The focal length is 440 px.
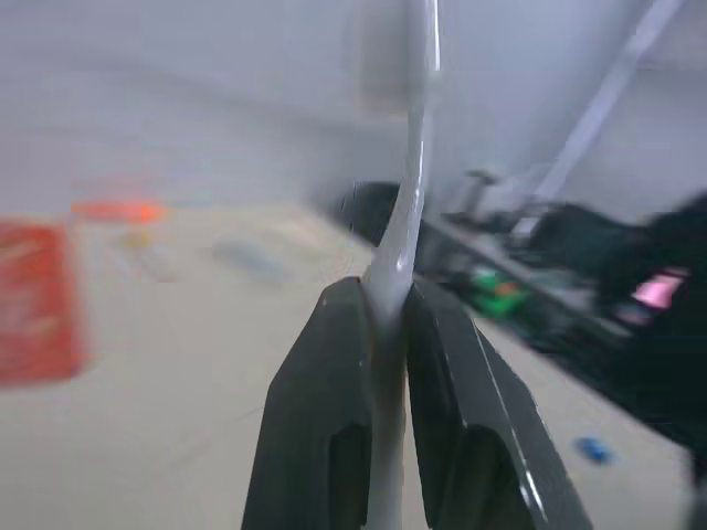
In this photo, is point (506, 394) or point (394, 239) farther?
point (394, 239)

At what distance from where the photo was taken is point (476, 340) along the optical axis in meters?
0.072

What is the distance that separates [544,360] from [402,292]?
2.316 ft

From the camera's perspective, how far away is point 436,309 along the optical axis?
3.09 inches

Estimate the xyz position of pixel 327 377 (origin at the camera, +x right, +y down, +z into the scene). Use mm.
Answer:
(-4, 16, 63)

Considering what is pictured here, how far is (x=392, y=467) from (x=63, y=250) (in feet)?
1.593

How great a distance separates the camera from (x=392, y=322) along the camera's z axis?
0.086 meters

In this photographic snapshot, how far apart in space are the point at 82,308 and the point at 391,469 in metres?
0.392

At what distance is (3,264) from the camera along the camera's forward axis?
394mm

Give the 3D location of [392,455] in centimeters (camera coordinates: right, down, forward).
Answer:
(0.8, 3.8, 8.7)

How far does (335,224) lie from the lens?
2.761 feet

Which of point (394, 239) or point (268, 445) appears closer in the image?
point (268, 445)

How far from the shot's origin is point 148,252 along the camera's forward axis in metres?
0.516

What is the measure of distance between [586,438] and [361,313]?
0.602 m

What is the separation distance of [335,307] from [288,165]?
78.3 cm

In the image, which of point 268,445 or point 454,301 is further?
point 454,301

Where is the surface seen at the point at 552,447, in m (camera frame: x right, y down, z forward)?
(0.028, 0.026, 0.061)

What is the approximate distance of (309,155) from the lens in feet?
2.786

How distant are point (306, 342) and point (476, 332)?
0.029 metres

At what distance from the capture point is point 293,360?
0.070m

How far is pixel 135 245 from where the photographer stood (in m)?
0.516
